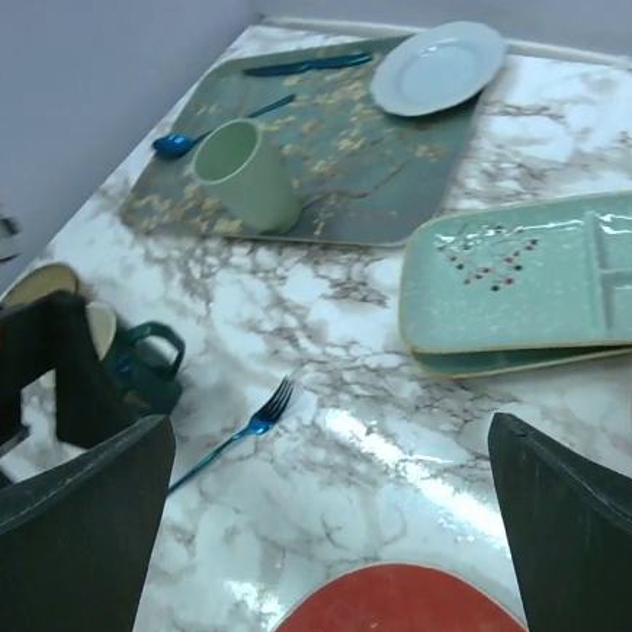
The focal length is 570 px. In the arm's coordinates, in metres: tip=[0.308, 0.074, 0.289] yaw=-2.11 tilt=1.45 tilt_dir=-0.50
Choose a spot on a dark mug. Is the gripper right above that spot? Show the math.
Dark mug: at (143, 374)
Going straight down, the gripper lands at: (494, 591)
Offset right in the picture ≈ -0.275 m
Offset up in the picture ≈ 0.197 m
Picture right, in the arm's axes = (cos(yaw), sin(yaw)) = (cos(-2.11), sin(-2.11)) = (-0.513, -0.858)
Picture up, in the arm's axes = (-sin(yaw), cos(yaw)) = (0.858, -0.513)
Move = offset right · picture right + offset up · picture up = -0.275 · (-0.513, -0.858) + 0.197 · (0.858, -0.513) = (0.310, 0.135) m
Target = tip + move = (0.308, 0.074) + (0.310, 0.135) = (0.618, 0.209) m
Length of the move = √(0.310² + 0.135²) = 0.338 m
Lined up (within 0.02 m)? 0.338 ≥ 0.02, so no
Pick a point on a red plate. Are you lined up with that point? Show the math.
Red plate: at (393, 631)
Going straight down, the gripper lands at: (494, 591)
Offset right in the picture ≈ -0.070 m
Offset up in the picture ≈ -0.016 m
Picture right, in the arm's axes = (cos(yaw), sin(yaw)) = (cos(-2.11), sin(-2.11)) = (-0.513, -0.858)
Picture up, in the arm's axes = (-sin(yaw), cos(yaw)) = (0.858, -0.513)
Move = offset right · picture right + offset up · picture up = -0.070 · (-0.513, -0.858) + (-0.016) · (0.858, -0.513) = (0.022, 0.068) m
Target = tip + move = (0.308, 0.074) + (0.022, 0.068) = (0.330, 0.142) m
Length of the move = √(0.022² + 0.068²) = 0.071 m
Lined up (within 0.02 m)? 0.071 ≥ 0.02, so no
